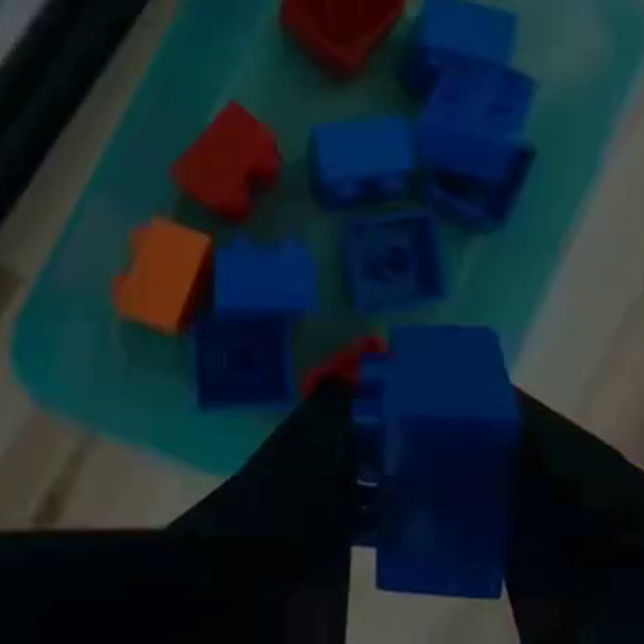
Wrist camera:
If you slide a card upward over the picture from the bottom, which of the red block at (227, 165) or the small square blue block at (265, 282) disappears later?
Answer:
The red block.
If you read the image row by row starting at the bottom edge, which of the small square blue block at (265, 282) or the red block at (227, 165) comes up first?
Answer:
The small square blue block.
